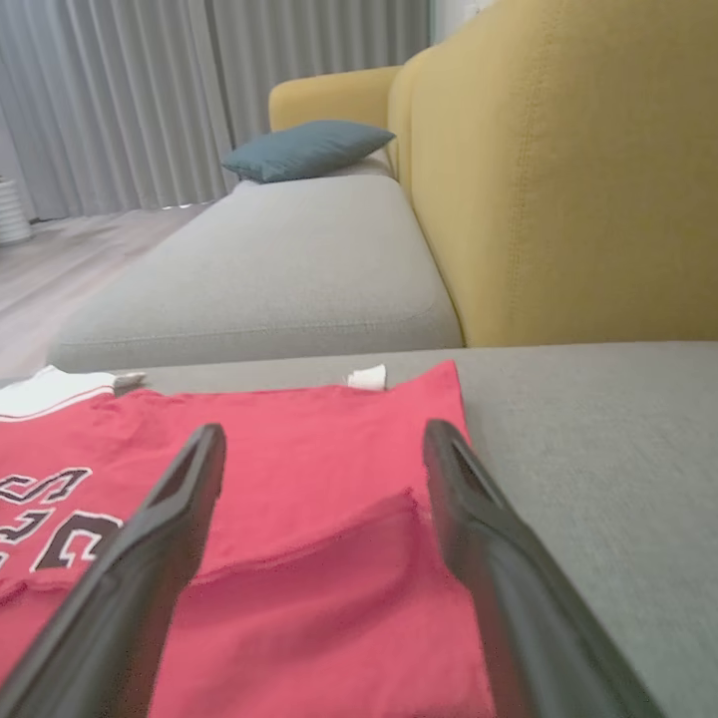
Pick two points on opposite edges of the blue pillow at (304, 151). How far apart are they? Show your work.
Physical size ≈ 51.5 cm
Opposite edges: (235, 172), (381, 129)
Apparent size = sqrt((381 - 235)^2 + (172 - 129)^2) = 152 px
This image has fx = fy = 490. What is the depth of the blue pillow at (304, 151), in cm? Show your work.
Depth = focal length * physical size / apparent size = 490 * 51.5 / 152 = 166.0 cm
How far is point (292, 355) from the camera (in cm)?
59.9
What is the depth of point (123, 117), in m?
3.407
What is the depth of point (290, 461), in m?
0.284
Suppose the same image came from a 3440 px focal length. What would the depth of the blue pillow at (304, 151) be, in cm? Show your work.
Depth = focal length * physical size / apparent size = 3440 * 51.5 / 152 = 1165.5 cm
